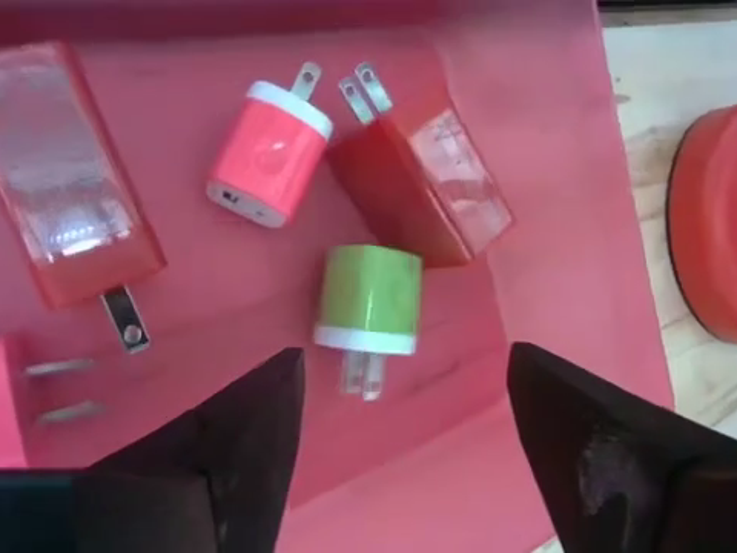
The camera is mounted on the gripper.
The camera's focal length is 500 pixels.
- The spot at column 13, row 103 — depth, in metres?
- 0.106 m
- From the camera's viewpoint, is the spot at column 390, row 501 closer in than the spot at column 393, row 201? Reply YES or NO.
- NO
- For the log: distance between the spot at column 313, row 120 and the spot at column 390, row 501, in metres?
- 0.148 m
